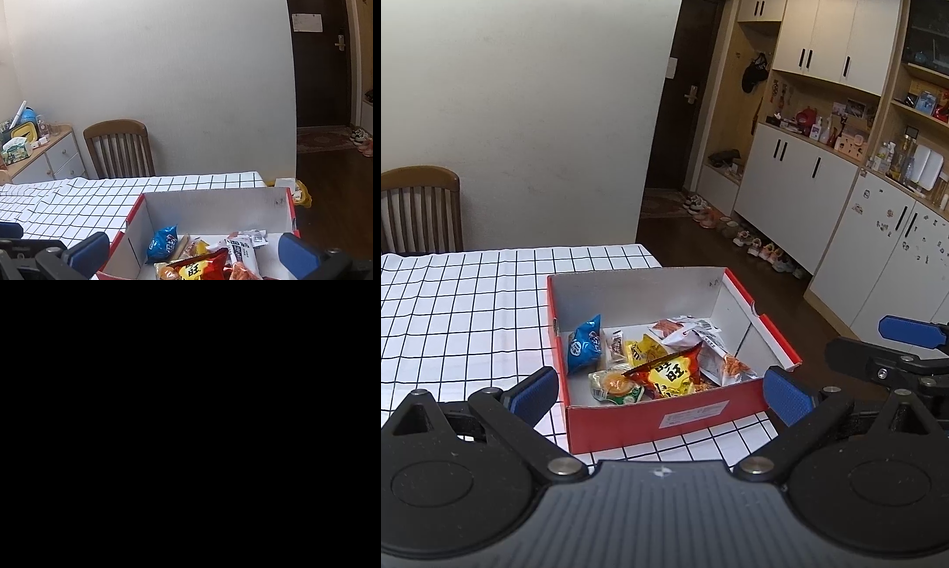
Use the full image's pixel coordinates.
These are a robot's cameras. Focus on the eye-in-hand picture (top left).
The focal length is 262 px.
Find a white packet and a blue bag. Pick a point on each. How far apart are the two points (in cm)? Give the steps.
White packet: at (241, 259), depth ≈ 34.7 cm
Blue bag: at (162, 244), depth ≈ 46.3 cm
Gap in the image plane ≈ 12.4 cm
Depth gap = 46.3 - 34.7 = 11.6 cm
Distance = √(gap in the image plane² + depth gap²) = √(12.4² + 11.6²) = 17.0 cm
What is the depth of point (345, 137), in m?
2.57
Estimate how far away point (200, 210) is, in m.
0.51
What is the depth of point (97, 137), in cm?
146.6
